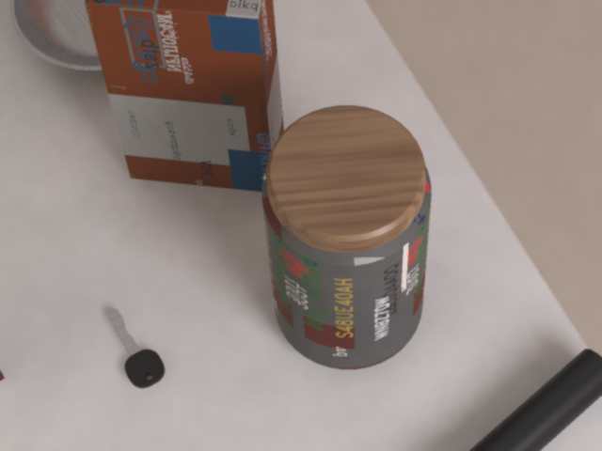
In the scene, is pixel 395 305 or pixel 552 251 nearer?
pixel 395 305

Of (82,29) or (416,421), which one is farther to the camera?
(82,29)

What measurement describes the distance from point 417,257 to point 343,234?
6.1cm

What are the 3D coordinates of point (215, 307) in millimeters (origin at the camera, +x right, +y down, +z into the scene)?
(-48, 46, 850)

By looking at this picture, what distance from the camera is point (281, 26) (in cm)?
94.3

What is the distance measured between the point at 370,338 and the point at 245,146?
5.26 inches

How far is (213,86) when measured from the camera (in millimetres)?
794

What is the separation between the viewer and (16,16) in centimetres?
92.4

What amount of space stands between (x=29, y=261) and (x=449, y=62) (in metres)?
1.131

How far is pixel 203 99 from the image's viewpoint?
2.645 ft

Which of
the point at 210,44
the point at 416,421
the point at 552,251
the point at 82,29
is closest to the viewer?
the point at 210,44

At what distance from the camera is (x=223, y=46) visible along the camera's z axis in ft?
2.497

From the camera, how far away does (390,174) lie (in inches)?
28.17

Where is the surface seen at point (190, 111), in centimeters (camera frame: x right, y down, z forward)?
(-6.0, -6.2, 81.9)

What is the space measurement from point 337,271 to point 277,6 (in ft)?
0.928

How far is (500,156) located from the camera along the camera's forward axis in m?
1.851

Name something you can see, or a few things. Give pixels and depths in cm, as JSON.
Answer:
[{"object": "box", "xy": [192, 87], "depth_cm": 79.8}, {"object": "key", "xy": [137, 357], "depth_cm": 83.3}]

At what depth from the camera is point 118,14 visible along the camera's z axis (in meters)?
0.750
